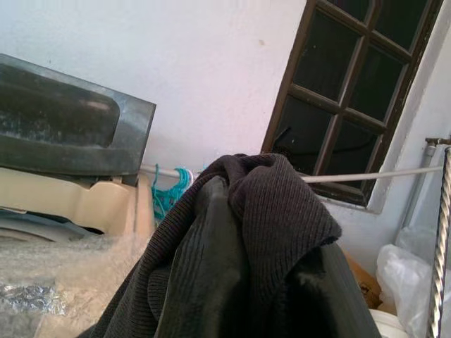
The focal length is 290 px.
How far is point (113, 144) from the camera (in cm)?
50.3
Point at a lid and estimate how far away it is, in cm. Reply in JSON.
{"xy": [66, 124], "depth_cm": 47.4}
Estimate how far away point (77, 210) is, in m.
0.500
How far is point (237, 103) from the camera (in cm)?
78.7
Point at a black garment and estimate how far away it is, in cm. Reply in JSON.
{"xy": [284, 222], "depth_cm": 6.2}
